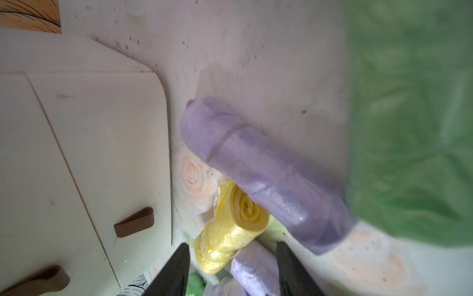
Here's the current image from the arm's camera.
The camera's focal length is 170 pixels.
the yellow roll position wrt fingertips (metres): 0.00 to the right, 0.00 up, 0.02 forward
